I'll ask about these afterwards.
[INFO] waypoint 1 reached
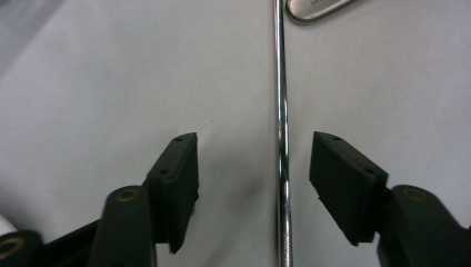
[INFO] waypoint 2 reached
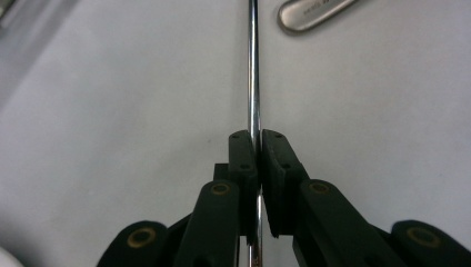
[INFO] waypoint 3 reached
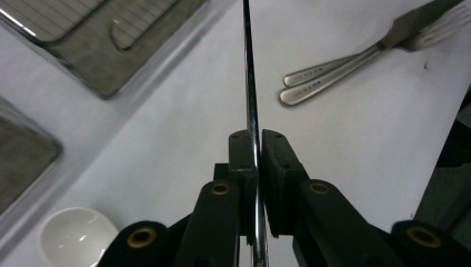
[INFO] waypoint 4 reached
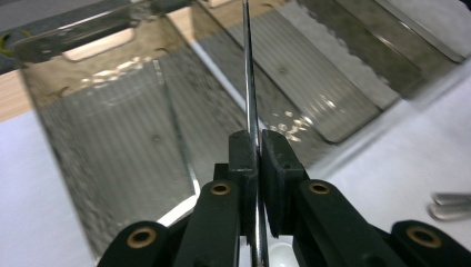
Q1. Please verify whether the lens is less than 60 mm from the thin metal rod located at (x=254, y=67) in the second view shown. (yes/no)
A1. No.

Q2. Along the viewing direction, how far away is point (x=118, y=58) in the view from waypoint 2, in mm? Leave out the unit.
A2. 121

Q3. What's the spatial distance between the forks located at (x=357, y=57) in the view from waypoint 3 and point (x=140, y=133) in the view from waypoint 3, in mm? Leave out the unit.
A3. 210

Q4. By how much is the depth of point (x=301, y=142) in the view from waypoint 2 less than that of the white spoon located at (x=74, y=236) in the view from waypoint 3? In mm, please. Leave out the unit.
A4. 51

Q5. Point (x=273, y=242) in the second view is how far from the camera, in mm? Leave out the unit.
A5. 107

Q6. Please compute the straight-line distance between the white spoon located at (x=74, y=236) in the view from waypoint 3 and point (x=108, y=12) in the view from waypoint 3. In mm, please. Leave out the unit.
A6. 154

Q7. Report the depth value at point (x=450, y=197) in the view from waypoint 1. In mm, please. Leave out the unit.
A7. 128

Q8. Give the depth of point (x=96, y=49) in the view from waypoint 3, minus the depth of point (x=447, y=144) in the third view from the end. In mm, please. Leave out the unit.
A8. 33

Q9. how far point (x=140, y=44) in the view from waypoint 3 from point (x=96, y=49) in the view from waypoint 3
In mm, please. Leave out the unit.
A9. 42

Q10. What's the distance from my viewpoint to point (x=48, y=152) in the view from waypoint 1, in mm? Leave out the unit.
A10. 117

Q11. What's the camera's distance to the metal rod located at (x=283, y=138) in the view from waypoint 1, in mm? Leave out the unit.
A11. 124

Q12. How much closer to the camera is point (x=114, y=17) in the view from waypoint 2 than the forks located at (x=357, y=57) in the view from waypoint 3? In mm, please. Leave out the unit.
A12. 108

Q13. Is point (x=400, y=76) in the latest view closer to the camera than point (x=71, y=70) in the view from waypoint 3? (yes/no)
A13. No.

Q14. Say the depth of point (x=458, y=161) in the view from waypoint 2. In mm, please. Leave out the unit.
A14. 121

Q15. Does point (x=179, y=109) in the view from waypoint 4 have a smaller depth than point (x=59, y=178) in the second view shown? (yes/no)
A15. No.

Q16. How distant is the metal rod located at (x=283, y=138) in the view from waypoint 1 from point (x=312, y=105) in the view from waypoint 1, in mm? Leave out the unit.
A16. 23

